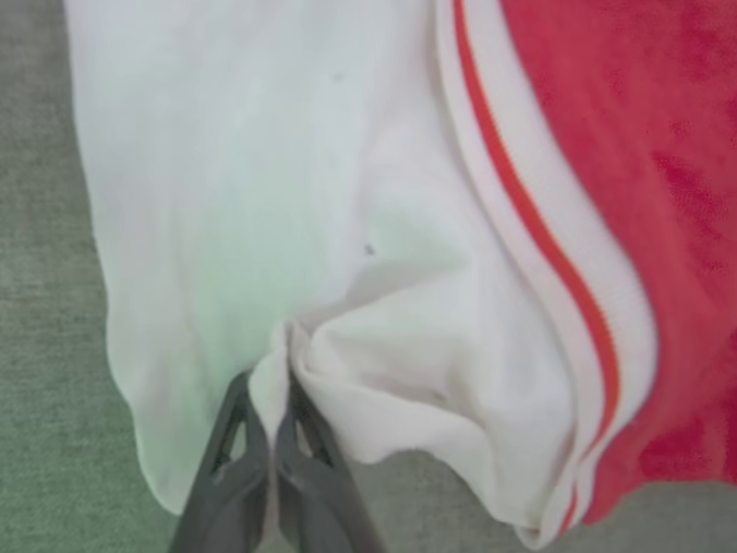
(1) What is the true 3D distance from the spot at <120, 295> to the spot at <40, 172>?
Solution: 3.0cm.
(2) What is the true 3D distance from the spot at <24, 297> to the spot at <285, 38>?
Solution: 7.7cm.
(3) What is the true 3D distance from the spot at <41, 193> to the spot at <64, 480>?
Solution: 6.1cm.
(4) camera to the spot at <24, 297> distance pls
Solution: 10.0cm.
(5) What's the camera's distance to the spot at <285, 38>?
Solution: 11.4cm.
